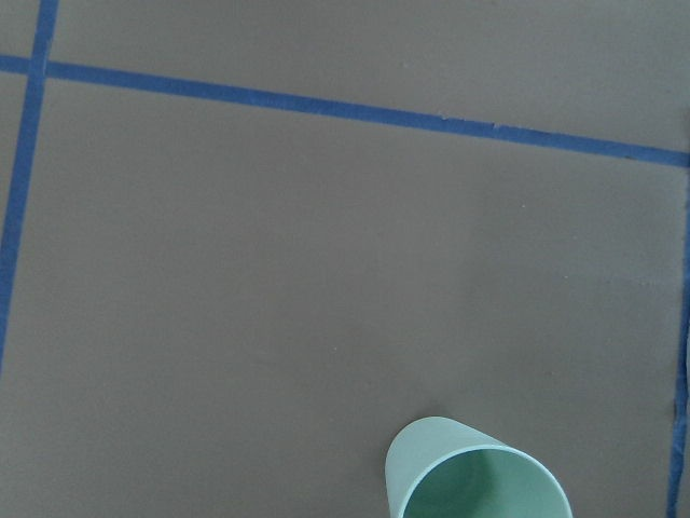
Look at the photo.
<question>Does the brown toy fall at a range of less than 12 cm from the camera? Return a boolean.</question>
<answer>I can't find the brown toy in this picture.</answer>
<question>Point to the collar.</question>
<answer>I can't see the collar here.</answer>
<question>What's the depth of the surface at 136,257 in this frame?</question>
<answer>Roughly 28.5 cm.</answer>
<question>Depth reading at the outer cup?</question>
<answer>Somewhere near 28.5 cm.</answer>
